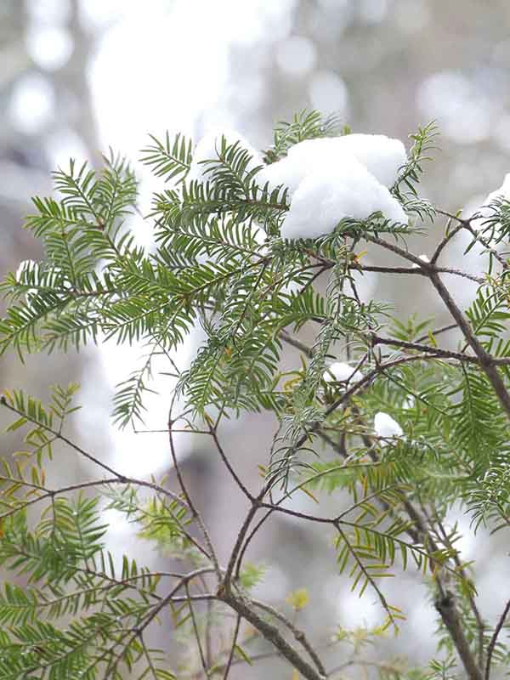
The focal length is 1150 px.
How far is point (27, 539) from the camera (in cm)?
99.7
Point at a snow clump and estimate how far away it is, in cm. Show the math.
Position in the image: (337, 182)
Edge pixels: (260, 185), (405, 161)
Span in pixels = √((405 - 260)² + (185 - 161)²) = 147 px
True span ≈ 10.5 cm
Distance from the camera = focal length × true span / span in pixels = 1150 × 10.5 / 147 = 82.1 cm
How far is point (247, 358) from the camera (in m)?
0.834
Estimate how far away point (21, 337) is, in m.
0.949
